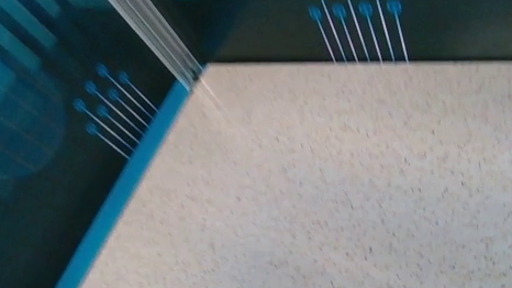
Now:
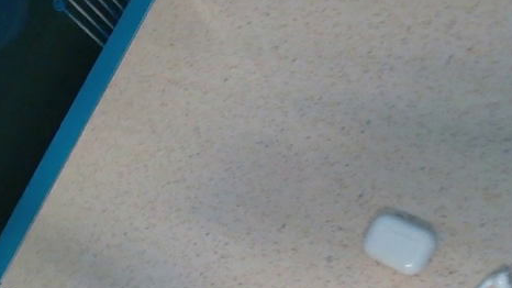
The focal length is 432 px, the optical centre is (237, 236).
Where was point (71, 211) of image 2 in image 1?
out of view
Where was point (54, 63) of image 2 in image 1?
[84, 177]
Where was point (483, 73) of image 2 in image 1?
[477, 207]
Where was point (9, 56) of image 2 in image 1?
[45, 176]
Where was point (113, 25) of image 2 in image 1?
[139, 140]
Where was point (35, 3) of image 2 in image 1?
[70, 129]
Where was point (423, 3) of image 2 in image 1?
[418, 137]
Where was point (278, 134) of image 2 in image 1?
[287, 256]
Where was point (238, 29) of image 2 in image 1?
[251, 151]
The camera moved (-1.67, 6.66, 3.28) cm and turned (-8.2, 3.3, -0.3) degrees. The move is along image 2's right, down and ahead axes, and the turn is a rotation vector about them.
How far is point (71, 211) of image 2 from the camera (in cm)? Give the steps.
Same point in image 1: out of view, so can't triangulate
Estimated depth ≈ 62.7 cm
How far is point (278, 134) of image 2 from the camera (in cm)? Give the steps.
Same point in image 1: (287, 256)
Lens distortion: small
Without the rotation = (287, 256) rotated by (8.2, -3.3, 0.3) degrees = (262, 194)
Parallax in y = 194 - 134 = 60 px
Pixels from centre = 194 - 236 = -42 px
Depth = (focal length · move down - pixels from centre · move ahead) / parallax = (432 · 6.66 - (-42) · 3.28) / 60 = (2877.12 - (-137.76)) / 60 = 3014.88 / 60 = 50.2 cm
